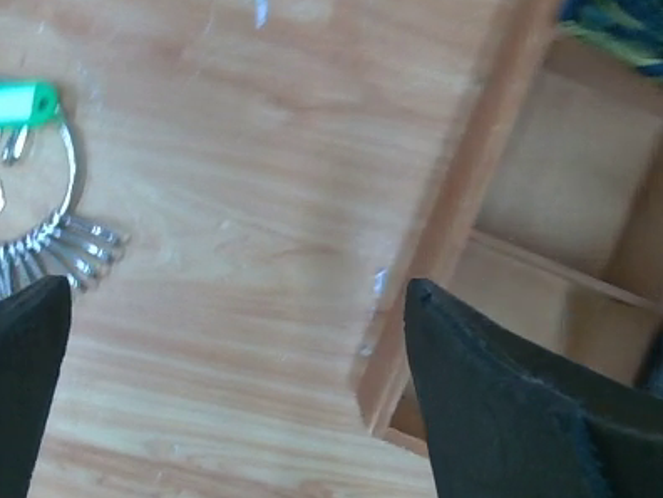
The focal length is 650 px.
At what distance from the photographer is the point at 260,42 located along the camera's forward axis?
0.972ft

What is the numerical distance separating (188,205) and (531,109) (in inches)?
6.45

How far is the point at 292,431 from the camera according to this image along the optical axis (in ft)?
1.03

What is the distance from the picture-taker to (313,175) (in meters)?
0.30

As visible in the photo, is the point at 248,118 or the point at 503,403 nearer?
the point at 503,403

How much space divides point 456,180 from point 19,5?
0.713 ft

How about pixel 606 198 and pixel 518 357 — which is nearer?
pixel 518 357

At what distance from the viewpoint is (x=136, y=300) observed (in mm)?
304

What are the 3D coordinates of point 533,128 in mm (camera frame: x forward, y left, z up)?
(305, -91, 55)

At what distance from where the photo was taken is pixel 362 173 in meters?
0.31

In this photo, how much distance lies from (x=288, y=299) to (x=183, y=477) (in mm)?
100

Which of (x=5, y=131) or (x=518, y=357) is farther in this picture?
(x=5, y=131)

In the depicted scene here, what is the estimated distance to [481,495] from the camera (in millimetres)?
106

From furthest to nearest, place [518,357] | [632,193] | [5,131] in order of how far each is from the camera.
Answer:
[632,193] > [5,131] > [518,357]

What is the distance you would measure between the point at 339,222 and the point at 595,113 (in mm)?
127

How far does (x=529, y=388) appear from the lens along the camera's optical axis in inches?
3.49

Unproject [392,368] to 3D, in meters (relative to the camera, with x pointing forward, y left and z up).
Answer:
(0.268, -0.024, -0.047)

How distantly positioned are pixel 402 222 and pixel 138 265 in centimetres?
12.6

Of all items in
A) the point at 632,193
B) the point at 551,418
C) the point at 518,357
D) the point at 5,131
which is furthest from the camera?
the point at 632,193

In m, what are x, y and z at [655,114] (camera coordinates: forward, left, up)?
(0.306, -0.146, 0.061)

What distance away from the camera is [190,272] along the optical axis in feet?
1.00

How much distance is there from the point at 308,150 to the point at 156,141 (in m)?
0.07

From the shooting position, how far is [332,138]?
0.30 meters
